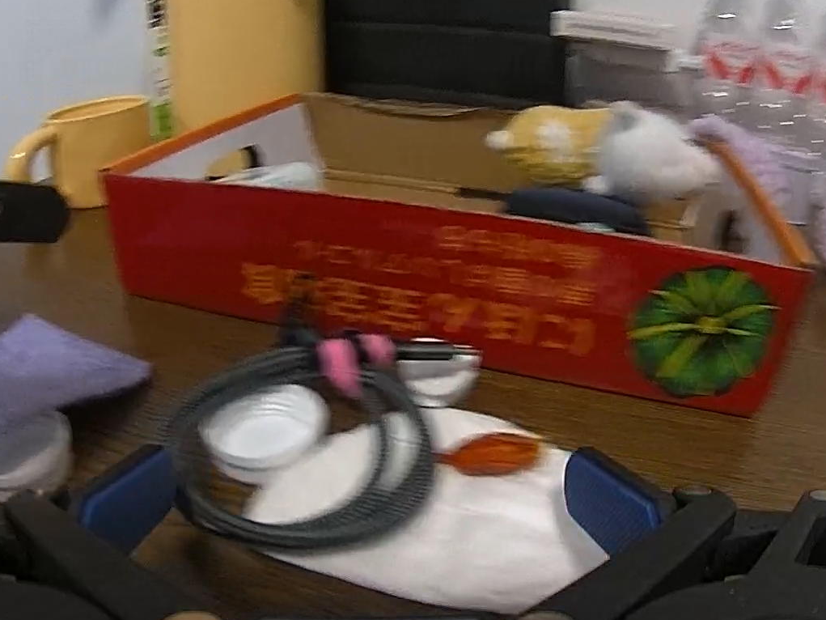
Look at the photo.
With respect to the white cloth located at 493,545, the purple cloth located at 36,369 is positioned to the left in the frame.
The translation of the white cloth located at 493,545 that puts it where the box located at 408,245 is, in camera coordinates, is 19mm to the left, 90mm up and 82mm forward.
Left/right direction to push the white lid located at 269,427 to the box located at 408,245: right.
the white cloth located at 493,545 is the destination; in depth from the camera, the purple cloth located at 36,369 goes closer
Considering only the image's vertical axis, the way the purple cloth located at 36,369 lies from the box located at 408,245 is down.
